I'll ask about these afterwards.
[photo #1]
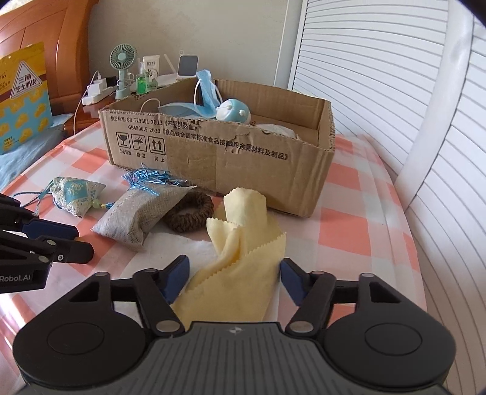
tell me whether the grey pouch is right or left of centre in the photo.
left

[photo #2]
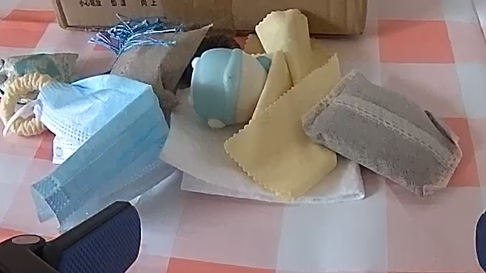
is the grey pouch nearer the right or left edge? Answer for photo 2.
right

